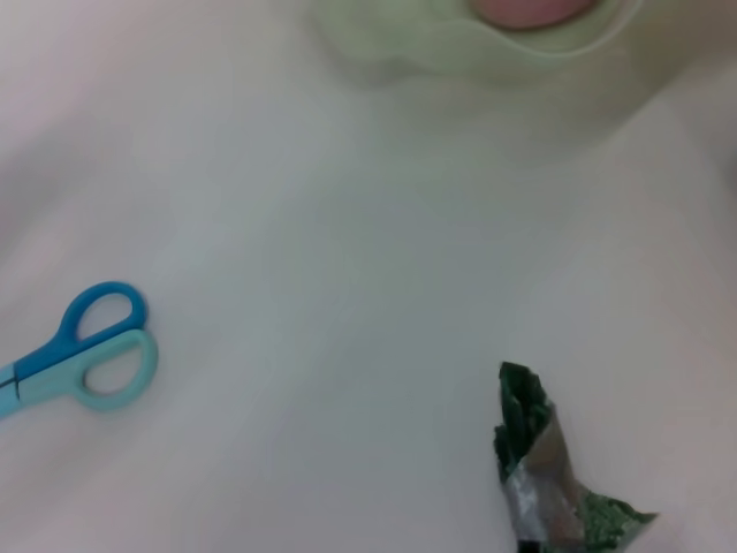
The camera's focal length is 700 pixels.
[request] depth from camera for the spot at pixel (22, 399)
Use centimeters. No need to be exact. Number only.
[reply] 27
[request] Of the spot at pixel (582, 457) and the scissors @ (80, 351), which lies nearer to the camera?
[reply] spot at pixel (582, 457)
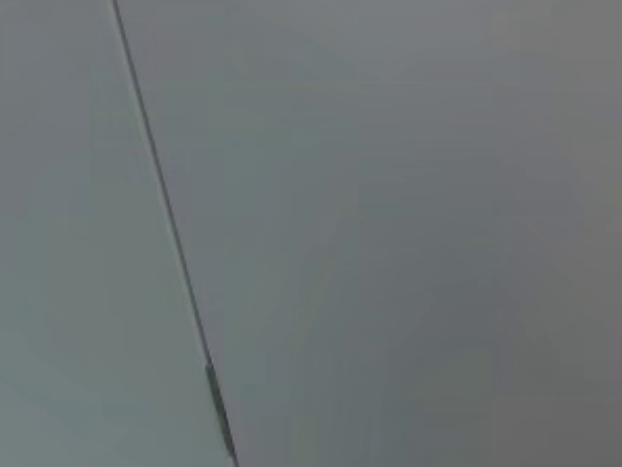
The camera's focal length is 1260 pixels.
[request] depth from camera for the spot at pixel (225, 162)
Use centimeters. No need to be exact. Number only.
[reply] 57
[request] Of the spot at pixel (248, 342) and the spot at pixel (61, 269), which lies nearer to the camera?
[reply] spot at pixel (248, 342)
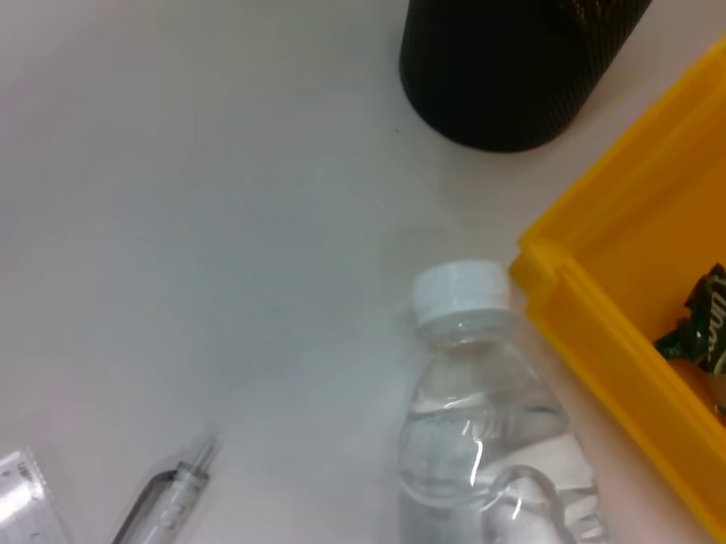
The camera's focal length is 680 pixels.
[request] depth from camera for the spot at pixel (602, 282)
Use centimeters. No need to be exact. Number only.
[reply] 26
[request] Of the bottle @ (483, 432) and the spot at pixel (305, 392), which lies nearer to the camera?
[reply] bottle @ (483, 432)
